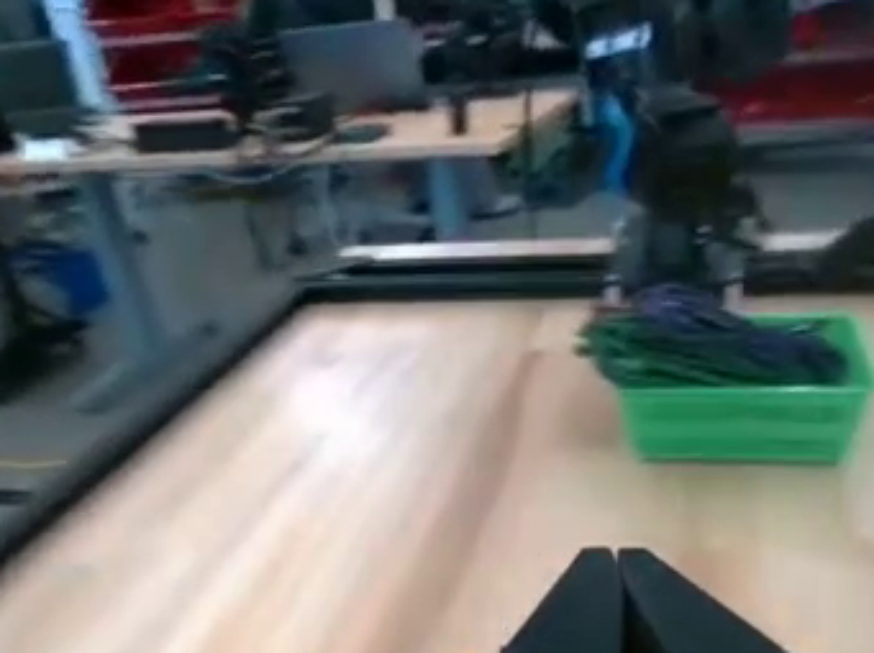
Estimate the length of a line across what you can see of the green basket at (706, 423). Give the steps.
Actual size ≈ 14.2 cm
Edges: (618, 389), (872, 389)
Size in pixels = 872 - 618 = 254 px
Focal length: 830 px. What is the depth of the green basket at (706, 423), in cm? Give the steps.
Distance from the camera = focal length × actual size / size in pixels = 830 × 14.2 / 254 = 46.4 cm
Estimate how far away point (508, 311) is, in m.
0.774
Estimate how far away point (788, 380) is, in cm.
50.8
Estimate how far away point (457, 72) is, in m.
2.345
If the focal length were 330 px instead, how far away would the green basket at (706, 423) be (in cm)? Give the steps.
Distance from the camera = focal length × actual size / size in pixels = 330 × 14.2 / 254 = 18.4 cm
